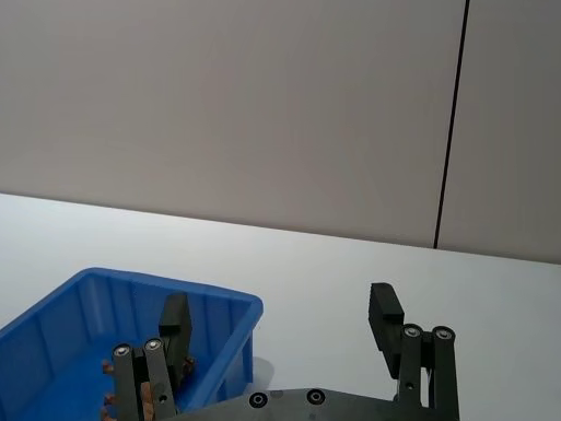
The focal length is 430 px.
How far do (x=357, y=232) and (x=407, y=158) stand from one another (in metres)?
0.128

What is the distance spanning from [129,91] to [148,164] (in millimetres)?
115

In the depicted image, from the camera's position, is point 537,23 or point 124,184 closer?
point 537,23

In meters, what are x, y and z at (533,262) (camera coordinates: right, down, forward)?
(0.316, 0.065, 0.549)

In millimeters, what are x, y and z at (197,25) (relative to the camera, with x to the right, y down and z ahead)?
(-112, -248, 563)

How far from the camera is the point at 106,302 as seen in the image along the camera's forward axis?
1.316ft

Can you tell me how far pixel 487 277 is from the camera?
52.2cm

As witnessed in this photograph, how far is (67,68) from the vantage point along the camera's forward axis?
63.8cm

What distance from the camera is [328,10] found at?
51.3cm

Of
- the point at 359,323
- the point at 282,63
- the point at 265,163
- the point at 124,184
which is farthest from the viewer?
the point at 124,184

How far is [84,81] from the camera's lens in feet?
2.100

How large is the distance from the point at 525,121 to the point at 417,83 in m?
0.131

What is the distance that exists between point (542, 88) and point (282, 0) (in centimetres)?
32.0

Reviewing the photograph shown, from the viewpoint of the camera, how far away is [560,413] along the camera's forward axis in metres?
0.349

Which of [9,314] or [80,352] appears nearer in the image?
[80,352]

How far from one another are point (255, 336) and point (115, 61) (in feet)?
1.464

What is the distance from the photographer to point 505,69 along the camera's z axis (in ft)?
1.600

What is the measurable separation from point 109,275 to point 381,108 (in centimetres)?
37.1

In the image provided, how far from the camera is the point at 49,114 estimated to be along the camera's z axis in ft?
2.231

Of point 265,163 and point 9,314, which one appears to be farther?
point 265,163

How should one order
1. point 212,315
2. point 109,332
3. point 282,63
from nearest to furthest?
1. point 212,315
2. point 109,332
3. point 282,63

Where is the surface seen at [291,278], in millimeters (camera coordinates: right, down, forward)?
(13, 81, 522)

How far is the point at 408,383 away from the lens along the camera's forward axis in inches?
5.06
